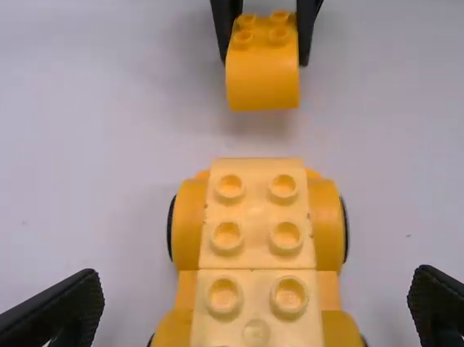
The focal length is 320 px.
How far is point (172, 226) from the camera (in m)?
0.102
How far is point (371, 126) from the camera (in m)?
0.169
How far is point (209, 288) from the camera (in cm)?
8.0
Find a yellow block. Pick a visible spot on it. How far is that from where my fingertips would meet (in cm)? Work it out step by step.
Where the fingertips would meet: pixel (256, 285), depth ≈ 9.5 cm
Yellow block: pixel (261, 57), depth ≈ 13.7 cm
Ahead = object depth − fingertip depth = 13.7 − 9.5 = 4.2 cm
Right of the fingertips ≈ 0.2 cm
Down from the fingertips ≈ -8.2 cm
Straight-line distance = √(ahead² + right² + down²) = √(4.2² + 0.2² + (-8.2)²) = 9.2 cm
